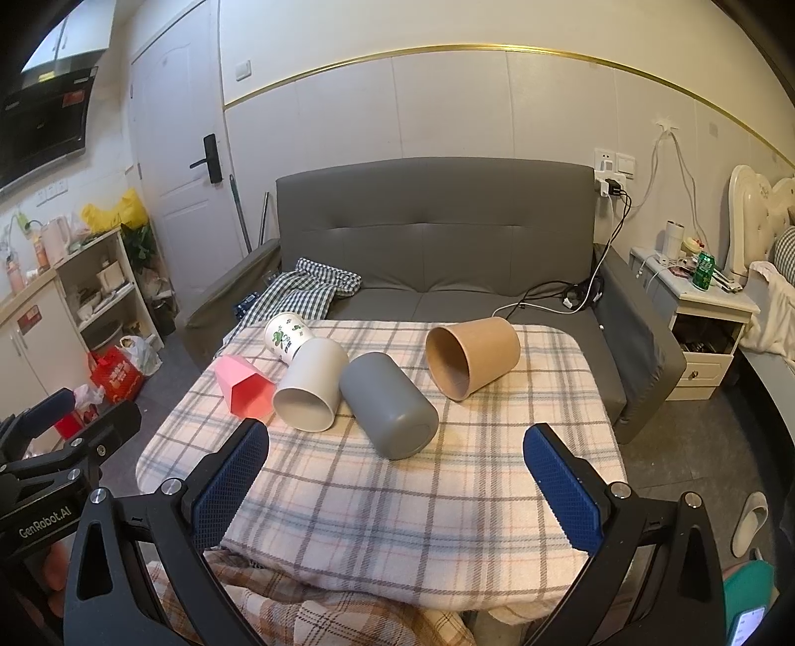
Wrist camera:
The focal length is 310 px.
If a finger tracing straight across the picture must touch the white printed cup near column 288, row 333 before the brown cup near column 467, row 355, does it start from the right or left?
Left.
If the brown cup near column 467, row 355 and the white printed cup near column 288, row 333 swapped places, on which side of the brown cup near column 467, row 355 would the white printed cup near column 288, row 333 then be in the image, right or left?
Right.
